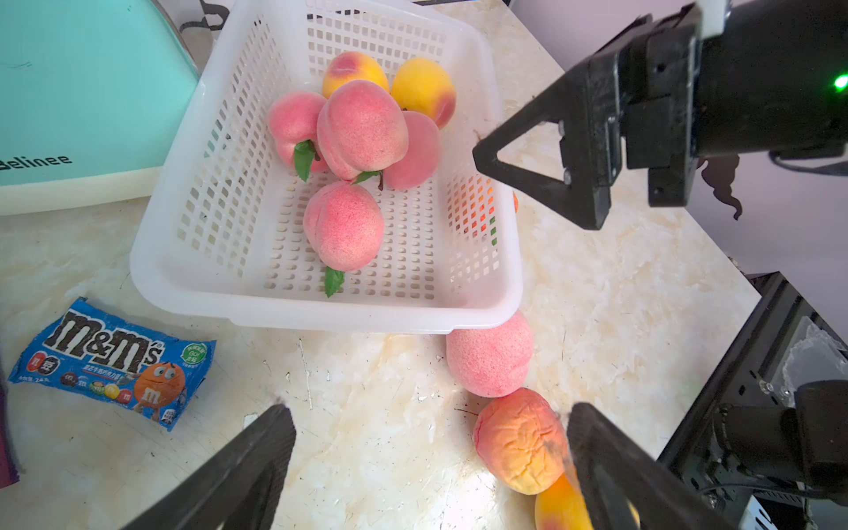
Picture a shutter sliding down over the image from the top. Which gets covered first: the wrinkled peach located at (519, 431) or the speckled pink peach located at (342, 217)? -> The speckled pink peach
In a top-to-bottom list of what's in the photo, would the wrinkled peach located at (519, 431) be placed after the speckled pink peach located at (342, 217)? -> Yes
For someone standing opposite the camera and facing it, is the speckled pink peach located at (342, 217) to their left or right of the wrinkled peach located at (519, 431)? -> Right
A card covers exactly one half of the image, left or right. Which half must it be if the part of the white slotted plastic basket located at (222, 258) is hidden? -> Left
